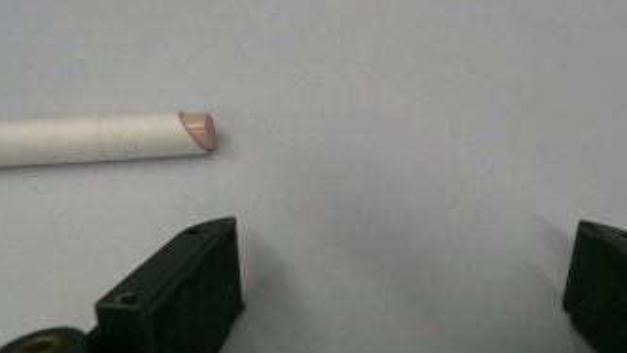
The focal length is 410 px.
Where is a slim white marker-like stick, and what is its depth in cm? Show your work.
Pixel: (85, 138)
Edge pixels: (87, 117), (90, 160)
Size in pixels = sqrt((90 - 87)**2 + (160 - 117)**2) = 43 px
Real size ~ 1.2 cm
Distance = focal length * real size / size in pixels = 410 * 1.2 / 43 = 11.4 cm
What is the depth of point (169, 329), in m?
0.061
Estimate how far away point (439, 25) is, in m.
0.150
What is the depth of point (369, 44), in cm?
14.5
